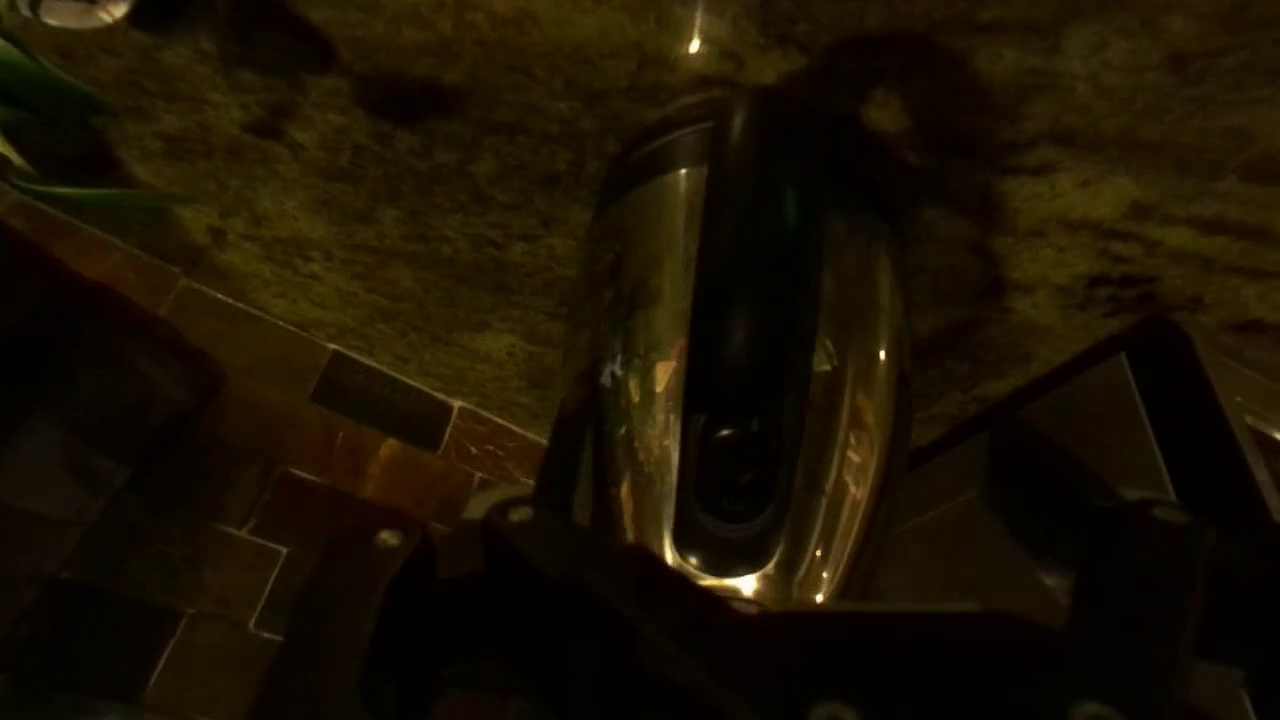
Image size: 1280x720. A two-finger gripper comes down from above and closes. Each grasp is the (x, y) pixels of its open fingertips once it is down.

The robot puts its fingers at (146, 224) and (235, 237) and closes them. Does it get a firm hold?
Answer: No

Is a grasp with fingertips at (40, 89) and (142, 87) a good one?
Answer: No

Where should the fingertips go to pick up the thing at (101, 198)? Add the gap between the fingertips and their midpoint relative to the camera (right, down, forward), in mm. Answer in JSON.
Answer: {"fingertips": [[93, 181], [182, 207]], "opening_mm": 44, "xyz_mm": [-264, -88, 383]}

